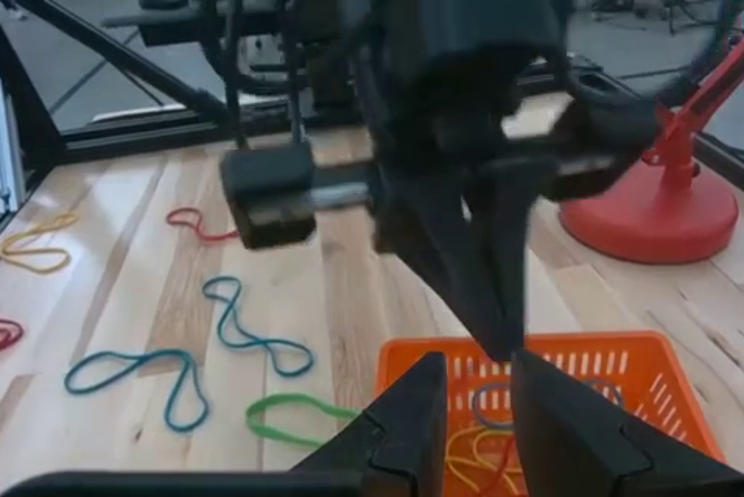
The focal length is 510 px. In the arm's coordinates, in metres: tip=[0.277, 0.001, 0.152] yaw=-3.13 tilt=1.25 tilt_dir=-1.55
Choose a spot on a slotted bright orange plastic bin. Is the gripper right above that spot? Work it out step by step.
Slotted bright orange plastic bin: at (628, 359)
Going straight down, the gripper lands: below the image
Gap right in the image ≈ 0.091 m
Gap up in the image ≈ 0.118 m
Image right, in the arm's axes = (cos(yaw), sin(yaw)) = (cos(-3.13), sin(-3.13)) = (-1.000, -0.012)
Image up, in the arm's axes = (-sin(yaw), cos(yaw)) = (0.012, -1.000)
Move = gap right × image right + gap up × image up = 0.091 × (-1.000, -0.012) + 0.118 × (0.012, -1.000) = (-0.090, -0.119) m
Target = tip + move = (0.277, 0.001) + (-0.090, -0.119) = (0.187, -0.118) m
Length of the move = √((-0.090)² + (-0.119)²) = 0.149 m
Lined up (within 0.02 m)? 0.149 ≥ 0.02, so no
